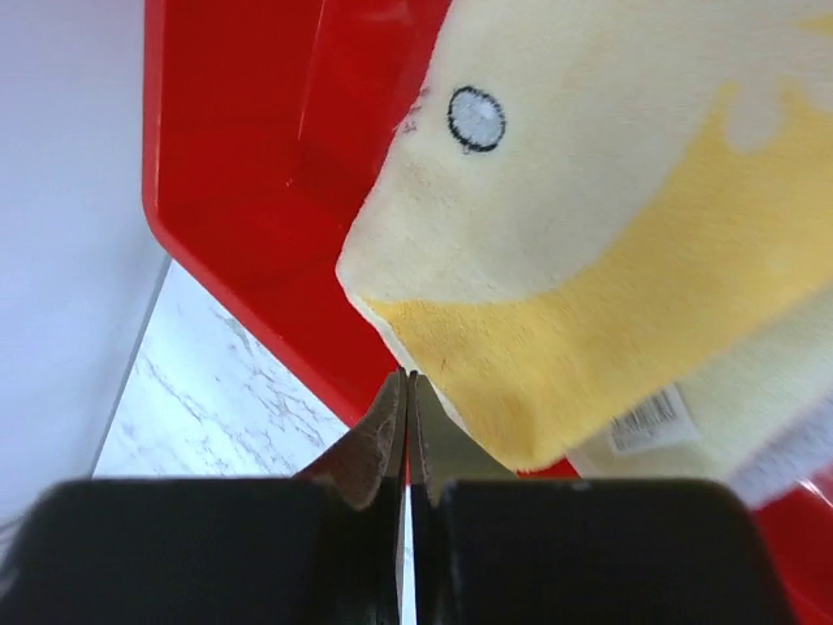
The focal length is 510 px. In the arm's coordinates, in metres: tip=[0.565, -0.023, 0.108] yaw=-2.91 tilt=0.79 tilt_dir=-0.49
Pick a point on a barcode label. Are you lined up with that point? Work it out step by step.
Barcode label: pixel (660, 422)
Spot straight below the gripper: (478, 338)
Offset right in the picture ≈ 0.061 m
Offset up in the picture ≈ -0.017 m
Picture right, in the arm's axes = (cos(yaw), sin(yaw)) = (cos(-2.91), sin(-2.91)) = (-0.973, -0.230)
Picture up, in the arm's axes = (-sin(yaw), cos(yaw)) = (0.230, -0.973)
Move = offset right × picture right + offset up × picture up = 0.061 × (-0.973, -0.230) + (-0.017) × (0.230, -0.973) = (-0.063, 0.003) m
Target = tip + move = (0.565, -0.023) + (-0.063, 0.003) = (0.502, -0.020) m
Length of the move = √((-0.063)² + 0.003²) = 0.063 m
Lined up (within 0.02 m)? 0.063 ≥ 0.02, so no
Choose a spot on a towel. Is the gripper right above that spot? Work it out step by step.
Towel: pixel (596, 205)
Spot straight below the gripper: (478, 338)
Offset right in the picture ≈ 0.034 m
Offset up in the picture ≈ 0.050 m
Picture right, in the arm's axes = (cos(yaw), sin(yaw)) = (cos(-2.91), sin(-2.91)) = (-0.973, -0.230)
Picture up, in the arm's axes = (-sin(yaw), cos(yaw)) = (0.230, -0.973)
Move = offset right × picture right + offset up × picture up = 0.034 × (-0.973, -0.230) + 0.050 × (0.230, -0.973) = (-0.022, -0.056) m
Target = tip + move = (0.565, -0.023) + (-0.022, -0.056) = (0.543, -0.079) m
Length of the move = √((-0.022)² + (-0.056)²) = 0.060 m
Lined up (within 0.02 m)? 0.060 ≥ 0.02, so no
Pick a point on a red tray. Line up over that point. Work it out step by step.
Red tray: pixel (276, 100)
Spot straight below the gripper: (478, 338)
Offset right in the picture ≈ -0.129 m
Offset up in the picture ≈ 0.081 m
Picture right, in the arm's axes = (cos(yaw), sin(yaw)) = (cos(-2.91), sin(-2.91)) = (-0.973, -0.230)
Picture up, in the arm's axes = (-sin(yaw), cos(yaw)) = (0.230, -0.973)
Move = offset right × picture right + offset up × picture up = -0.129 × (-0.973, -0.230) + 0.081 × (0.230, -0.973) = (0.144, -0.049) m
Target = tip + move = (0.565, -0.023) + (0.144, -0.049) = (0.709, -0.072) m
Length of the move = √(0.144² + (-0.049)²) = 0.152 m
Lined up to begin with (within 0.02 m)? 0.152 ≥ 0.02, so no
